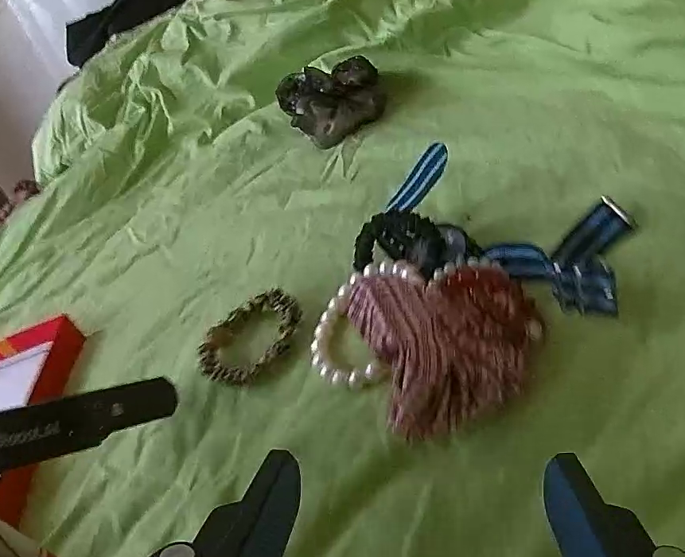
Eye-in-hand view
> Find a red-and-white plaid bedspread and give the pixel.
no red-and-white plaid bedspread visible
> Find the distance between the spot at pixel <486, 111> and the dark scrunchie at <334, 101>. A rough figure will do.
13 centimetres
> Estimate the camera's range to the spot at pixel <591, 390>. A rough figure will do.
17 centimetres
